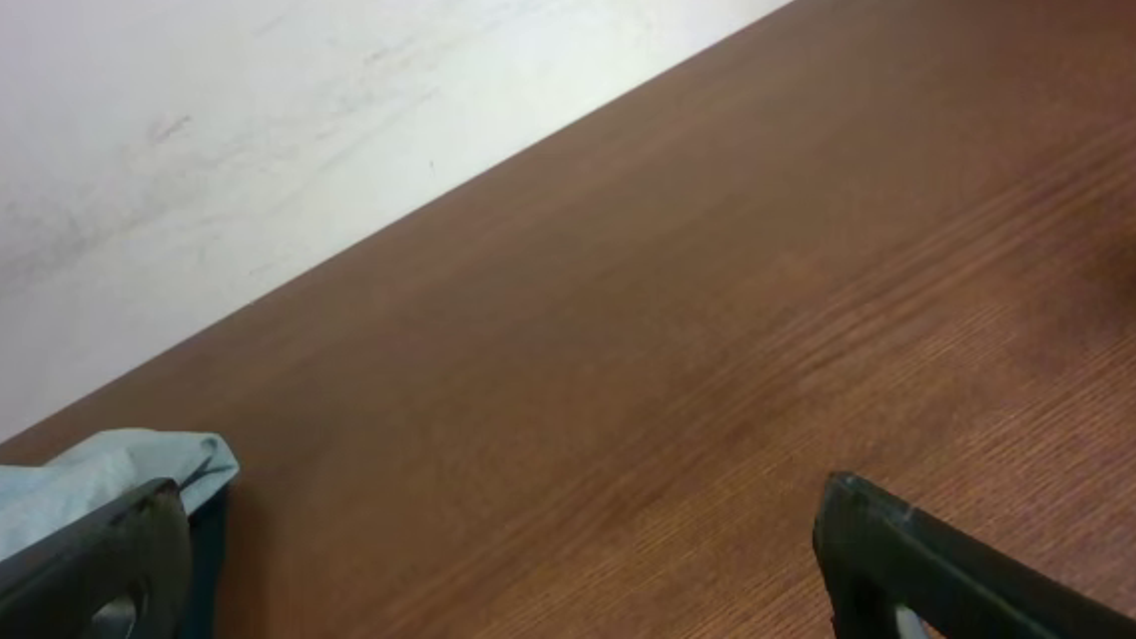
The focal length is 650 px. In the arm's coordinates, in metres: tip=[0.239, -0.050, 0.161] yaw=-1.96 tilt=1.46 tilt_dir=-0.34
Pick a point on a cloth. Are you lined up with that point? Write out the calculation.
Cloth: at (14, 500)
Going straight down, the gripper lands: below the image
Offset right in the image ≈ -0.249 m
Offset up in the image ≈ 0.114 m
Image right, in the arm's axes = (cos(yaw), sin(yaw)) = (cos(-1.96), sin(-1.96)) = (-0.379, -0.925)
Image up, in the arm's axes = (-sin(yaw), cos(yaw)) = (0.925, -0.379)
Move = offset right · image right + offset up · image up = -0.249 · (-0.379, -0.925) + 0.114 · (0.925, -0.379) = (0.200, 0.187) m
New position = tip + move = (0.239, -0.050) + (0.200, 0.187) = (0.439, 0.137) m
Length of the move = √(0.200² + 0.187²) = 0.274 m
Lined up (within 0.02 m)? 0.274 ≥ 0.02, so no
